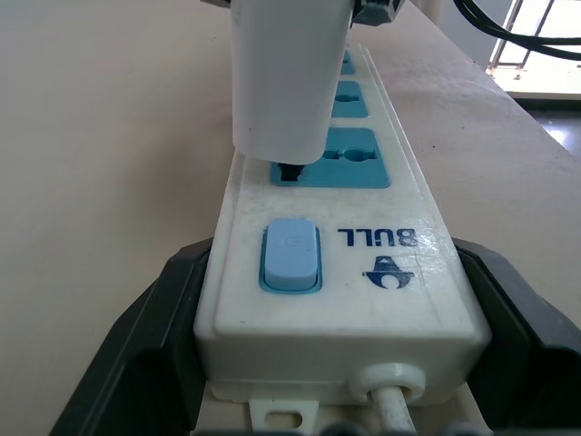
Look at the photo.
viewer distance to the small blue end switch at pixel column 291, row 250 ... 7.6cm
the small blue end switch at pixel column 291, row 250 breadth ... 1.1cm
